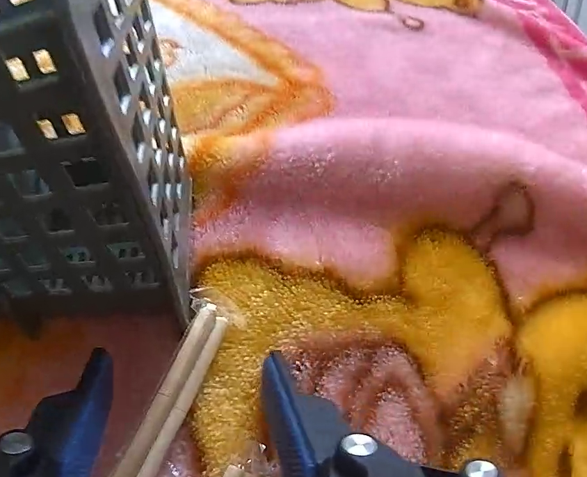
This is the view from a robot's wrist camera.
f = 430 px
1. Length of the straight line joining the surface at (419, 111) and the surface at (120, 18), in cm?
My estimate is 15.7 centimeters.
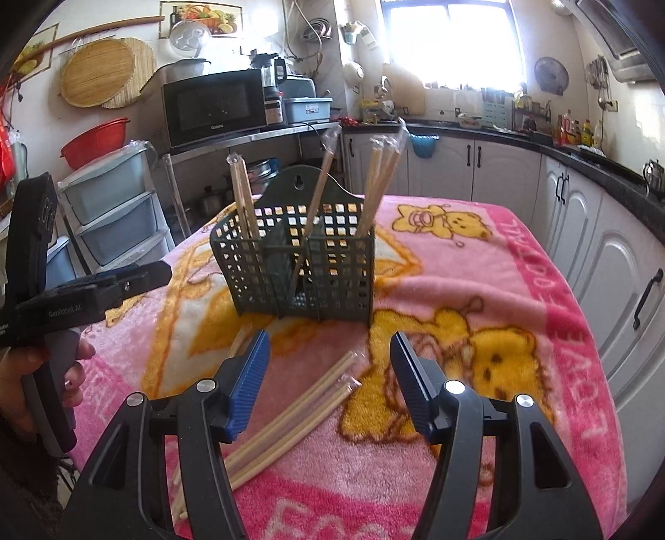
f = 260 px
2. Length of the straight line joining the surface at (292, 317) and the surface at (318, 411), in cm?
My estimate is 13.0 centimeters.
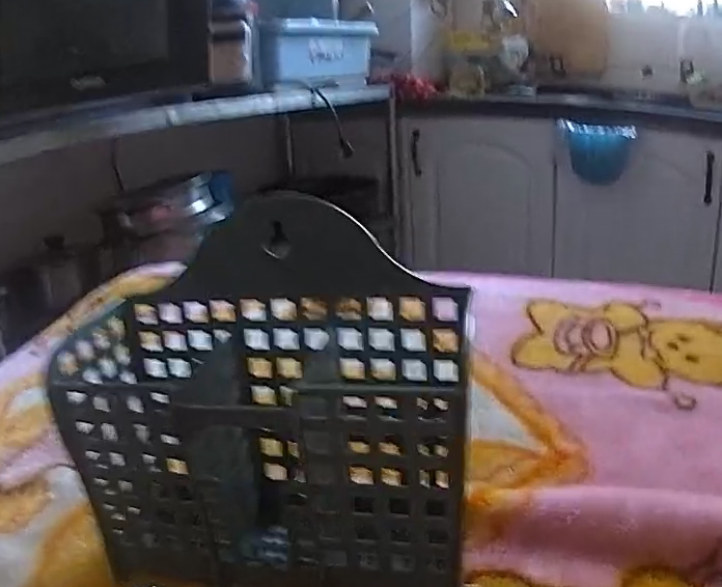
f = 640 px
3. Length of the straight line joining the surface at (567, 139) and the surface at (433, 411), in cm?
My estimate is 131.0 centimeters.
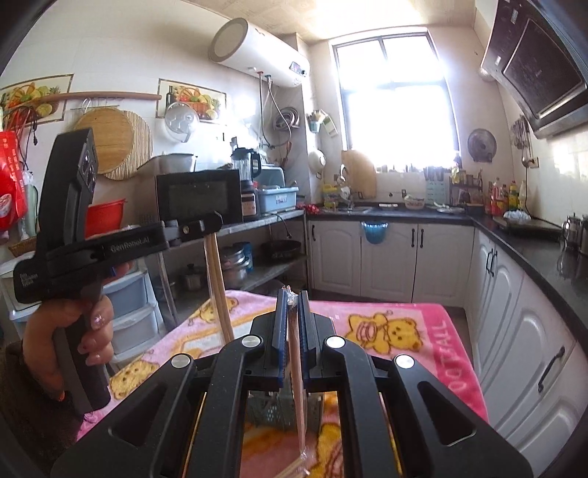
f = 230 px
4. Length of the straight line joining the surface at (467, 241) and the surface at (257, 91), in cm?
My estimate is 203.0 centimeters.
